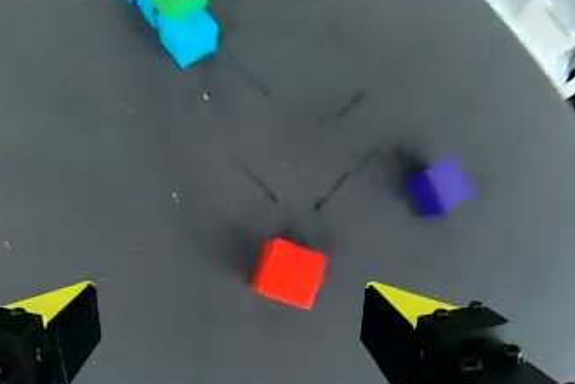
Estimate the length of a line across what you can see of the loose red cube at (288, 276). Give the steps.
Physical span ≈ 3.2 cm
Edges: (280, 303), (299, 245)
Apparent span = √((299 - 280)² + (303 - 245)²) = 61 px
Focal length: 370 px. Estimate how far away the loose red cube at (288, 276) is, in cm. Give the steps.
Distance from the camera = focal length × physical span / apparent span = 370 × 3.2 / 61 = 19.4 cm
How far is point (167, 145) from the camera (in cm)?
22.9
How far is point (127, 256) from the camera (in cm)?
20.6
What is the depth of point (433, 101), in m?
0.264
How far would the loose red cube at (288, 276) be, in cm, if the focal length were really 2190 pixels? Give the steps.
Distance from the camera = focal length × physical span / apparent span = 2190 × 3.2 / 61 = 114.9 cm
